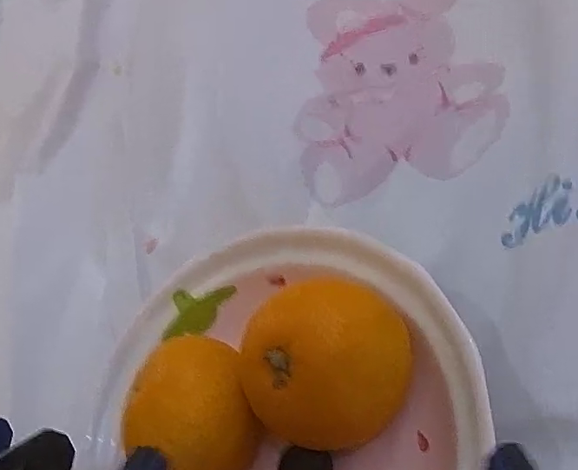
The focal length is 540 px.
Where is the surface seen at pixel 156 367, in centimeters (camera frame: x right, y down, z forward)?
(-5.3, 5.0, 20.1)

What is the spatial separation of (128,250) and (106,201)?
53 millimetres

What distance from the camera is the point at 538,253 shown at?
176mm

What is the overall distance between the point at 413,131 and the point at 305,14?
0.131 meters

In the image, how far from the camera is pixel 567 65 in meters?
0.198

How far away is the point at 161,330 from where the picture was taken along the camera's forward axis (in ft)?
0.849

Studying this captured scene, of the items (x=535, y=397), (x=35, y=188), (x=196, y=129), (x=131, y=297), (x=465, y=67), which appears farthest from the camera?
(x=35, y=188)

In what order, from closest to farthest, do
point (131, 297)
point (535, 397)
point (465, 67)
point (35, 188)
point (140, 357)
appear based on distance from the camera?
1. point (535, 397)
2. point (465, 67)
3. point (140, 357)
4. point (131, 297)
5. point (35, 188)

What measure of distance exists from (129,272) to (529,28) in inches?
9.75

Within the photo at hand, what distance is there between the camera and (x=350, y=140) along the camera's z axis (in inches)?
10.13

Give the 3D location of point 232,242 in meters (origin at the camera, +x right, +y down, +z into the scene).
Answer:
(-0.027, 0.003, 0.250)

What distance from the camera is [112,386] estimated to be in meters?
0.256

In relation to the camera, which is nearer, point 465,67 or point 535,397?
point 535,397

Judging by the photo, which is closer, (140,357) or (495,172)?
(495,172)

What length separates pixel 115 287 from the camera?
0.991ft

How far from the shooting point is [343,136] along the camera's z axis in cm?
26.1

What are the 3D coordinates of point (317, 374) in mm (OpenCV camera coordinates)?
(9, 44, 166)

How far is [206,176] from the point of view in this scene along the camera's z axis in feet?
0.988

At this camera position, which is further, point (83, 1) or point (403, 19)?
point (83, 1)

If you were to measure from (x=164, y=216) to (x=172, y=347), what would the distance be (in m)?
0.117

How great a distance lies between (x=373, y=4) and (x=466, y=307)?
0.634ft

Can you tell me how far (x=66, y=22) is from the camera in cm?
43.0

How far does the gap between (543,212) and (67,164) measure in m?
0.331
